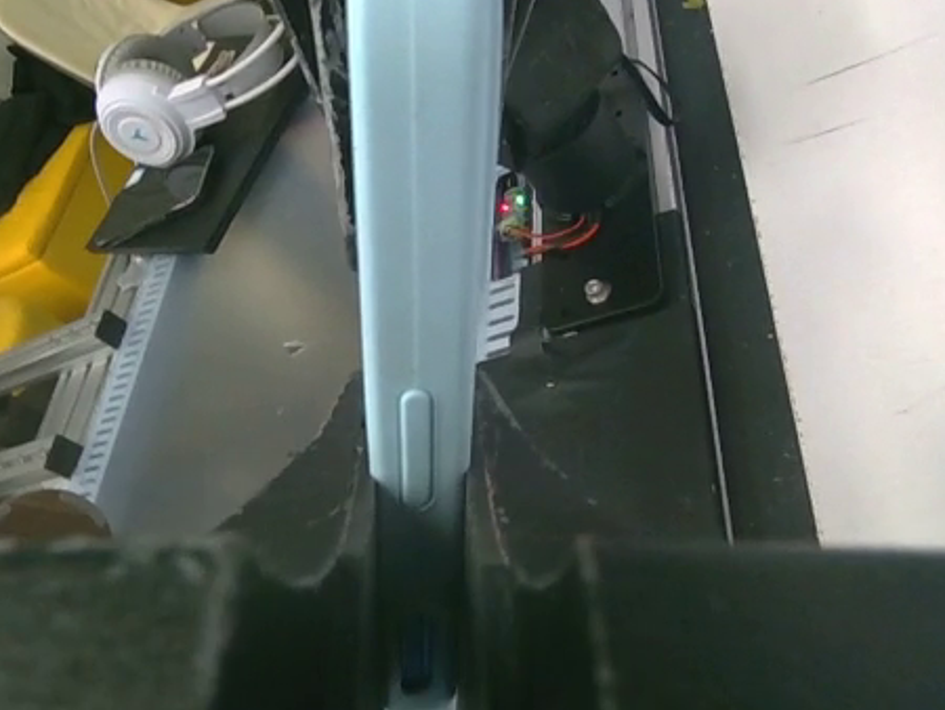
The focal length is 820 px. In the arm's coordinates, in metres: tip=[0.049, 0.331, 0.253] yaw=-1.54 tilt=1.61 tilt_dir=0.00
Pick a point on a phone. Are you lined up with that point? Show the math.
Phone: at (425, 133)
Spot straight below the gripper: (780, 702)
Gap right in the image ≈ 0.043 m (as if seen from straight overhead; perspective puts the point's pixel left of the landing spot)
Gap up in the image ≈ -0.028 m (as if seen from straight overhead; perspective puts the point's pixel above the landing spot)
Image right, in the arm's axes = (cos(yaw), sin(yaw)) = (cos(-1.54), sin(-1.54)) = (0.031, -1.000)
Image up, in the arm's axes = (-sin(yaw), cos(yaw)) = (1.000, 0.031)
Move = gap right * image right + gap up * image up = 0.043 * (0.031, -1.000) + (-0.028) * (1.000, 0.031) = (-0.027, -0.044) m
Target = tip + move = (0.049, 0.331) + (-0.027, -0.044) = (0.022, 0.287) m
Length of the move = sqrt((-0.027)^2 + (-0.044)^2) = 0.052 m
Lined up (within 0.02 m)? 0.052 >= 0.02, so no
